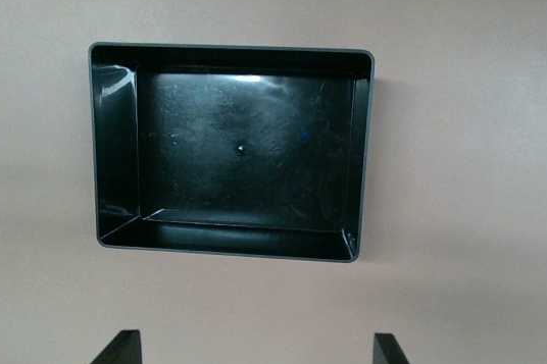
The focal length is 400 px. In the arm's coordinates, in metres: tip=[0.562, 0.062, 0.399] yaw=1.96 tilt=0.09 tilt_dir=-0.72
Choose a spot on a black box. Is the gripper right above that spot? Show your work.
Black box: pixel (116, 147)
Where the gripper would land: (298, 197)
Gap right in the image ≈ -0.240 m
Gap up in the image ≈ 0.075 m
Image right, in the arm's axes = (cos(yaw), sin(yaw)) = (cos(1.96), sin(1.96)) = (-0.379, 0.925)
Image up, in the arm's axes = (-sin(yaw), cos(yaw)) = (-0.925, -0.379)
Move = gap right × image right + gap up × image up = -0.240 × (-0.379, 0.925) + 0.075 × (-0.925, -0.379) = (0.022, -0.250) m
New position = tip + move = (0.562, 0.062) + (0.022, -0.250) = (0.584, -0.188) m
Length of the move = √(0.022² + (-0.250)²) = 0.251 m
Lined up (within 0.02 m)? 0.251 ≥ 0.02, so no
